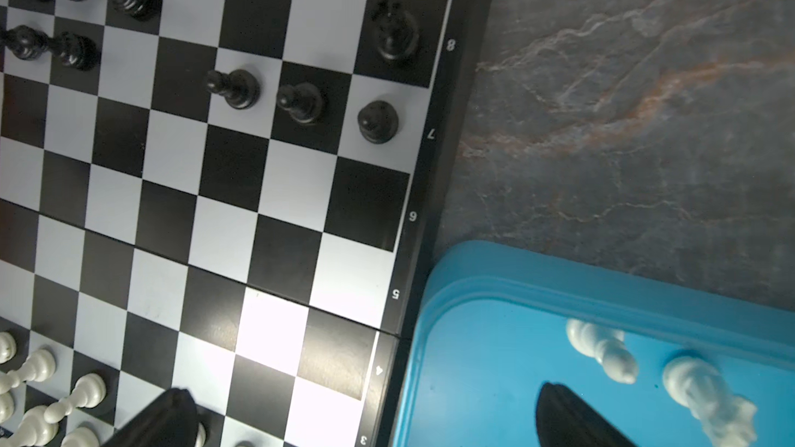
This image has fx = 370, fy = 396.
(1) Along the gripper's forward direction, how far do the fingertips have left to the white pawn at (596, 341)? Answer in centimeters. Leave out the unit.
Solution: 3.6
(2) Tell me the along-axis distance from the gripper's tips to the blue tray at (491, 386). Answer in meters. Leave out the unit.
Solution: 0.046
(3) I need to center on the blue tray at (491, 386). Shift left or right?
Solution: right
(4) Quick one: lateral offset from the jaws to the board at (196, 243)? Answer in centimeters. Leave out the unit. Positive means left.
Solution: 7.8
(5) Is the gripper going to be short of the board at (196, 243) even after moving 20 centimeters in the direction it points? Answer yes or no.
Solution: no
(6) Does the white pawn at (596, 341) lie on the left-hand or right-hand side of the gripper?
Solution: right
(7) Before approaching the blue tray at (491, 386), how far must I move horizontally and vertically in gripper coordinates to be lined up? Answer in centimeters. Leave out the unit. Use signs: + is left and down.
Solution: (-5.7, 5.5)
